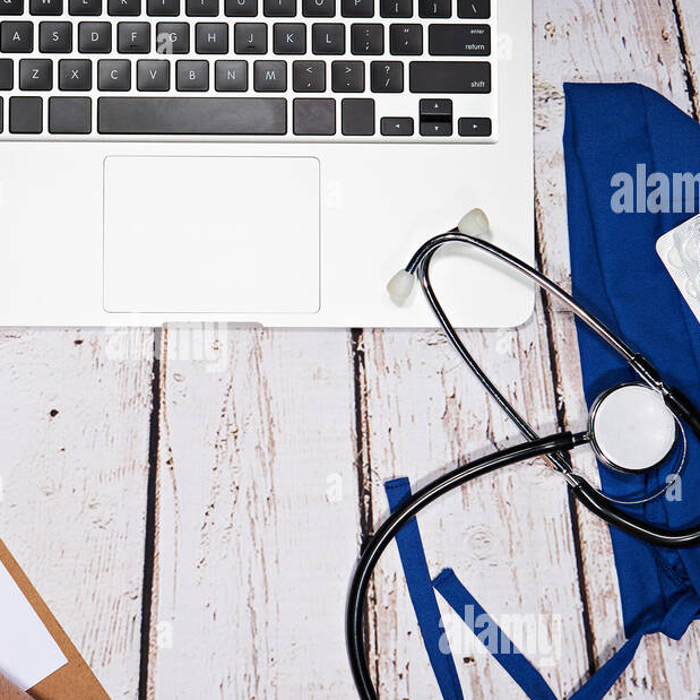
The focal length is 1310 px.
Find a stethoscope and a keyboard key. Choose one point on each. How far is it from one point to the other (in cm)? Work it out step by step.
Stethoscope: at (620, 448), depth ~ 63.1 cm
Keyboard key: at (191, 115), depth ~ 63.7 cm
Gap across the image ~ 26.1 cm
Depth gap = 63.7 - 63.1 = 0.6 cm
Distance = sqrt(gap across the image**2 + depth gap**2) = sqrt(26.1**2 + 0.6**2) = 26.1 cm
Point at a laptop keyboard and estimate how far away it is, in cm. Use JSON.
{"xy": [210, 32], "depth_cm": 63.9}
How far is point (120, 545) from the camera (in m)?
0.643
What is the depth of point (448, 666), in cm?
63.6
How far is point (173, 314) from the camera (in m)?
0.639
